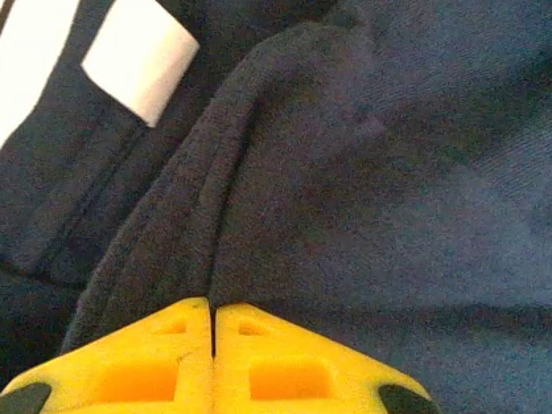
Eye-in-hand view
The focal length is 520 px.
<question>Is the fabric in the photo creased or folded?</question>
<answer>Yes, it has visible folds.</answer>
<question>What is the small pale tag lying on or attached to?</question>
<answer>The pale tag is on the dark fabric.</answer>
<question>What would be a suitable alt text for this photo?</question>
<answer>Yellow gripper fingers close together over crumpled dark cloth with a small white tag at the upper left.</answer>
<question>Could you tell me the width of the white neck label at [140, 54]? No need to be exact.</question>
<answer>1 inch</answer>
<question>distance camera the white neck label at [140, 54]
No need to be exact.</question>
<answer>5 inches</answer>
